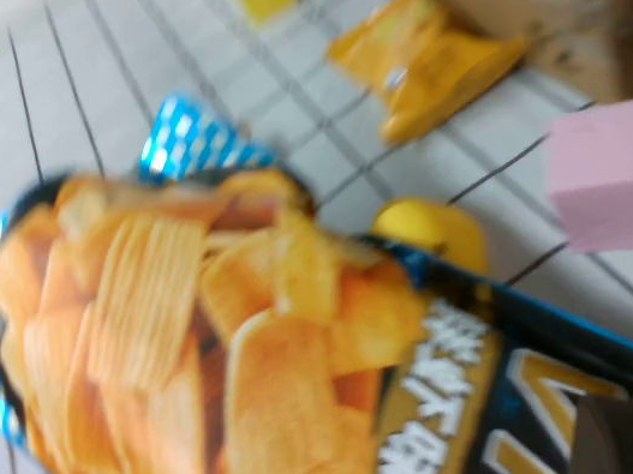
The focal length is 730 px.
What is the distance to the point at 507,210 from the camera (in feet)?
0.921

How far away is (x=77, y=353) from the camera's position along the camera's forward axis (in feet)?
0.730

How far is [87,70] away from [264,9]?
5.48 inches

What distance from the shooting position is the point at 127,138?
432 mm

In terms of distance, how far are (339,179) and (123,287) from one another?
0.137 meters

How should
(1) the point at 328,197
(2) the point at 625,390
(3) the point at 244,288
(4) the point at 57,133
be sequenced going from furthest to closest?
(4) the point at 57,133 → (1) the point at 328,197 → (3) the point at 244,288 → (2) the point at 625,390

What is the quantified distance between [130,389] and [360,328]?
0.229 ft

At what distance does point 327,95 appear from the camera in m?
0.377

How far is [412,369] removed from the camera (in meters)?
0.199

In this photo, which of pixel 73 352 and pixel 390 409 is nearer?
pixel 390 409

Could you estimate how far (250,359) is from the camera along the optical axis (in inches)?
8.06

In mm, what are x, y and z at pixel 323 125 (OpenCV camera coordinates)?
(4, -55, 362)

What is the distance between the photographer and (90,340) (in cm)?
22.2

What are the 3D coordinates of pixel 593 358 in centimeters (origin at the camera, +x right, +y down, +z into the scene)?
(7.5, 3.3, 19.7)

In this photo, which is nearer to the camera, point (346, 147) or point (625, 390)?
point (625, 390)

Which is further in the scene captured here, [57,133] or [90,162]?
[57,133]

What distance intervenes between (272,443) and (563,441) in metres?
0.076

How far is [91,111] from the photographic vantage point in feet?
1.549

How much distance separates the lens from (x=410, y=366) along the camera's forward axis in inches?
7.85

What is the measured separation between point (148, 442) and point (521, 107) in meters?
0.204

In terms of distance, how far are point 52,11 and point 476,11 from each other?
407 millimetres

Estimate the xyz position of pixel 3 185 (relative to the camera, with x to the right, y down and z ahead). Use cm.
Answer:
(-19.5, -3.2, 46.4)

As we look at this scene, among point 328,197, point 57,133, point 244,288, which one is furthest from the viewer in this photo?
point 57,133
